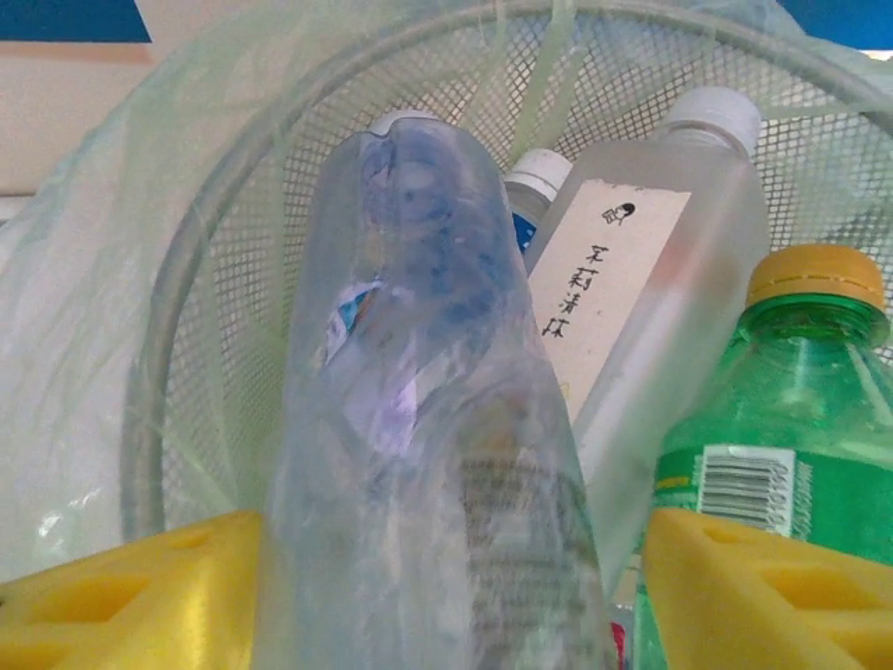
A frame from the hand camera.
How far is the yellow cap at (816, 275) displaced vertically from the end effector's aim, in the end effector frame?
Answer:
Up 2.7cm
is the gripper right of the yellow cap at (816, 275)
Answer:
No
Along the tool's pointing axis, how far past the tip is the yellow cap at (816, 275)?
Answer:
5.9cm
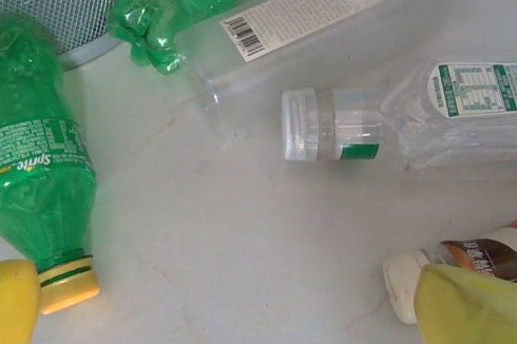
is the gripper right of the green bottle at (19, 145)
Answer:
Yes
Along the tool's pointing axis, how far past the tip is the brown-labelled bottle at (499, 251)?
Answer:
7.4cm
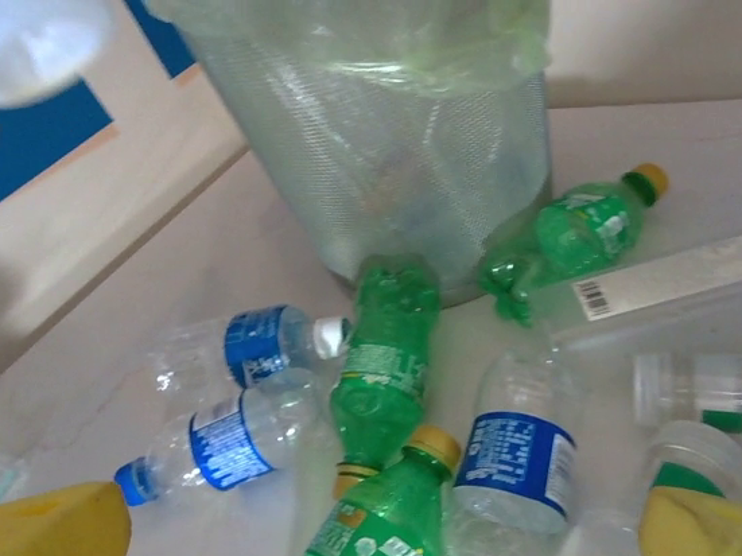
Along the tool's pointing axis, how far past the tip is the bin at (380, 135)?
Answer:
25.9cm
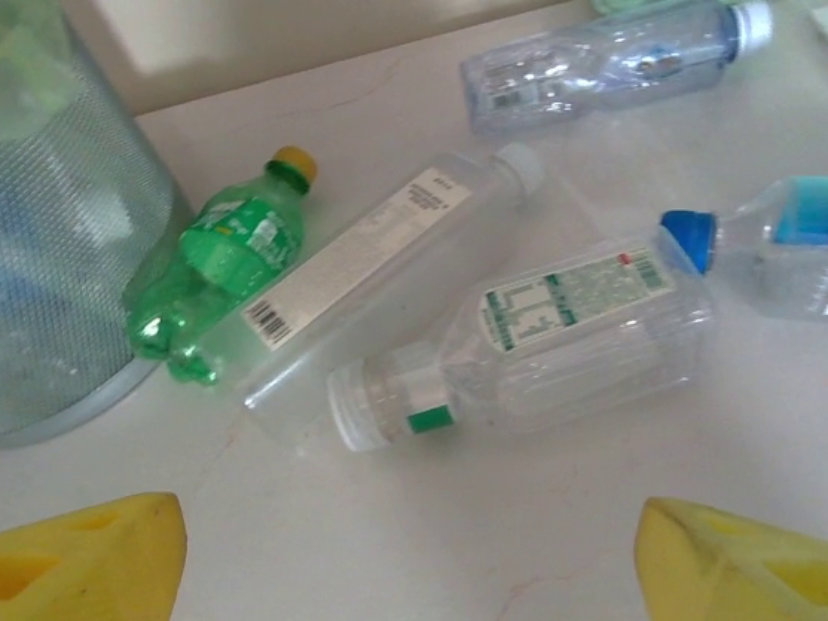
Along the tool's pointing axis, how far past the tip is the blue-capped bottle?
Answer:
15.4cm
